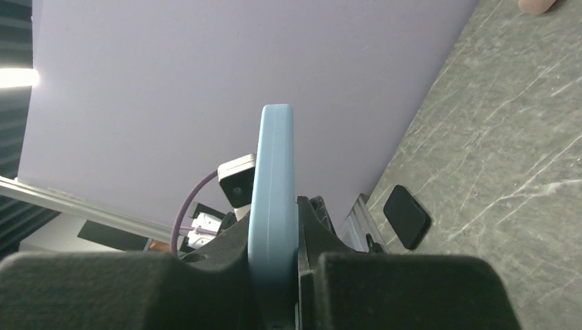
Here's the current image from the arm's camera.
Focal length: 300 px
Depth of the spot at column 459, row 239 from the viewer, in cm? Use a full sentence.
The range from the camera to the spot at column 459, row 239 is 45.3 cm.

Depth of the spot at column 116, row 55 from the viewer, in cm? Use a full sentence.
The range from the camera to the spot at column 116, row 55 is 67.8 cm.

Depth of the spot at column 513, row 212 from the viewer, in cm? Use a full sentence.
The range from the camera to the spot at column 513, row 212 is 38.3 cm.

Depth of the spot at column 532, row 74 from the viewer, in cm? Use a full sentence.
The range from the camera to the spot at column 532, row 74 is 43.0 cm.

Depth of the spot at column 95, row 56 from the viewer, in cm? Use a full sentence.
The range from the camera to the spot at column 95, row 56 is 67.8 cm.

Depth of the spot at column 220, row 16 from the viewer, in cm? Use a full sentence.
The range from the camera to the spot at column 220, row 16 is 65.8 cm.

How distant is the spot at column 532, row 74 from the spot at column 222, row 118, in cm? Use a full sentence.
Taking depth into account, the spot at column 222, row 118 and the spot at column 532, row 74 are 61.5 cm apart.

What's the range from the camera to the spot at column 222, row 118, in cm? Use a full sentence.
From the lens, the spot at column 222, row 118 is about 74.0 cm away.

